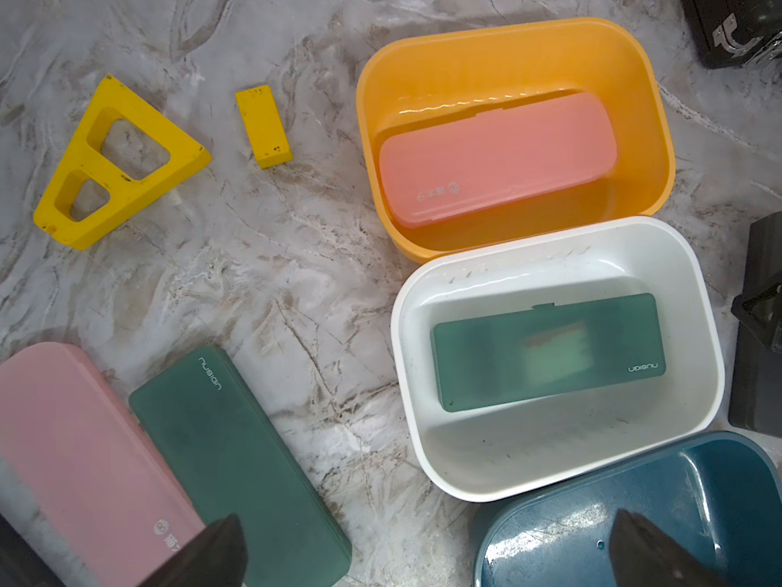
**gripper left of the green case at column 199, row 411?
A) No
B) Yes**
A)

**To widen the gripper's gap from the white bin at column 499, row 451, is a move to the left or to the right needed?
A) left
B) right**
A)

